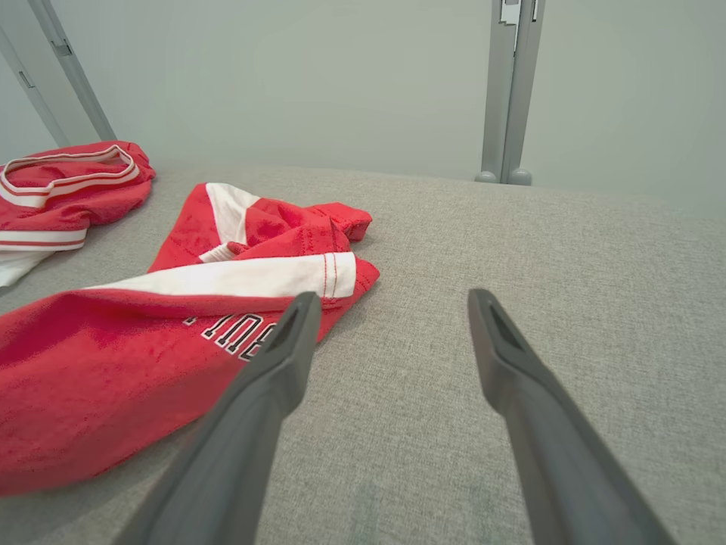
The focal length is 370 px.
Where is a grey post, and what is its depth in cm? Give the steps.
Location: (518, 91)
Edges: (486, 89), (531, 92)
Span in the image = sqrt((531 - 486)^2 + (92 - 89)^2) = 45 px
True span ≈ 6.8 cm
Distance = focal length * true span / span in the image = 370 * 6.8 / 45 = 55.9 cm
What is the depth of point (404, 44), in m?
0.564
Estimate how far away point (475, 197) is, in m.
0.346
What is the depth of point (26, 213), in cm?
31.1
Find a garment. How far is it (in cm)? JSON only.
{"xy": [84, 364], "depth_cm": 14.8}
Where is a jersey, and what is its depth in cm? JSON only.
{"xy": [24, 197], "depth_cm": 31.5}
